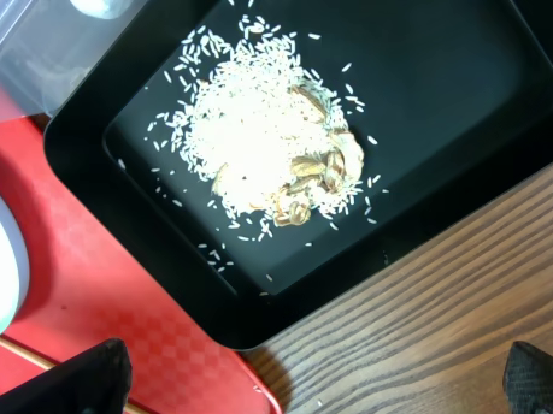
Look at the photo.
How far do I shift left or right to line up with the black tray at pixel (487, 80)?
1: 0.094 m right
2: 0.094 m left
1
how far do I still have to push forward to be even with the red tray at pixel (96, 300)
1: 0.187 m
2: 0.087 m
1
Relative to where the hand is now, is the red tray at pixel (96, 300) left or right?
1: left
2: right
1
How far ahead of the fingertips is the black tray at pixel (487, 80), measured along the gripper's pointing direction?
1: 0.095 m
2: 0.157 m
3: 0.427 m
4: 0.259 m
2
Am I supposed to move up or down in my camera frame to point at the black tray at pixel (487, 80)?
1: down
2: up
2
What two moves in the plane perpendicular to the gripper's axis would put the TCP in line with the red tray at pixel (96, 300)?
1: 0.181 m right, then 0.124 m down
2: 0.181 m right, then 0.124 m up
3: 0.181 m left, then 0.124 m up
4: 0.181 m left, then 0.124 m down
4
